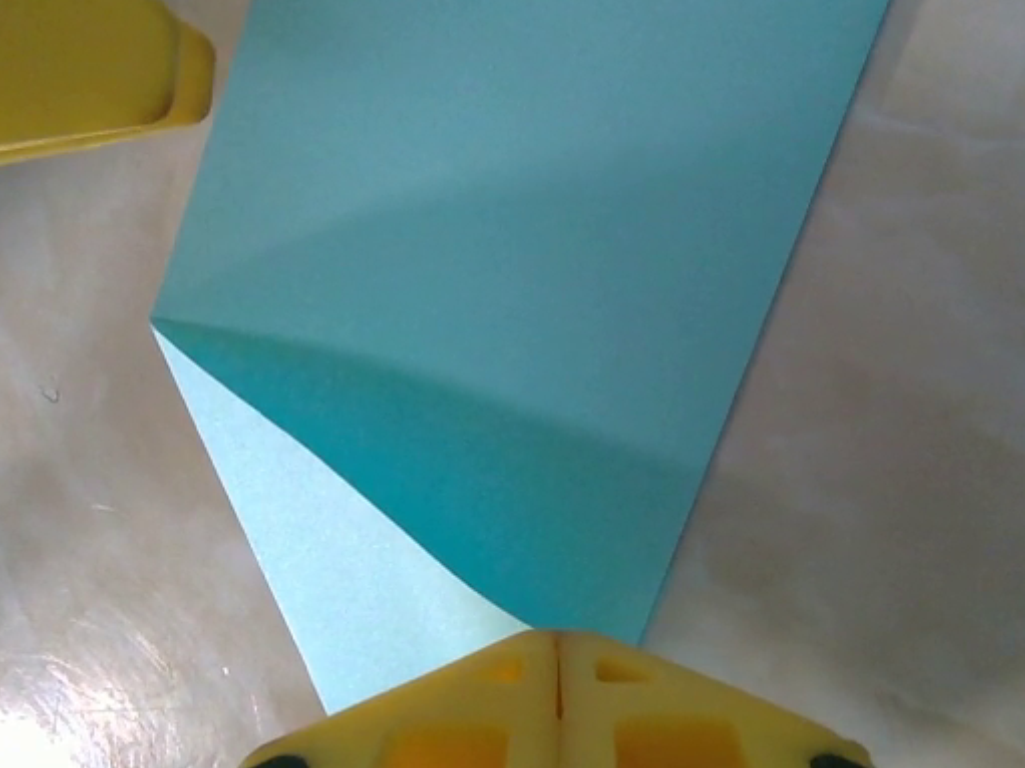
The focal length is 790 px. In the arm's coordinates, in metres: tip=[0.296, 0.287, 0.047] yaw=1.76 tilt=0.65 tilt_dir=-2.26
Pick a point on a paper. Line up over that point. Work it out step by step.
Paper: at (524, 131)
Going straight down, the gripper lands at: (650, 603)
Error right in the picture ≈ -0.021 m
Error up in the picture ≈ 0.078 m
Picture right, in the arm's axes = (cos(yaw), sin(yaw)) = (cos(1.76), sin(1.76)) = (-0.188, 0.982)
Picture up, in the arm's axes = (-sin(yaw), cos(yaw)) = (-0.982, -0.188)
Move = error right × picture right + error up × picture up = -0.021 × (-0.188, 0.982) + 0.078 × (-0.982, -0.188) = (-0.073, -0.035) m
Goal = tip + move = (0.296, 0.287) + (-0.073, -0.035) = (0.223, 0.252) m
Distance to move = √((-0.073)² + (-0.035)²) = 0.081 m
Lined up to begin with (within 0.02 m)? 0.081 ≥ 0.02, so no
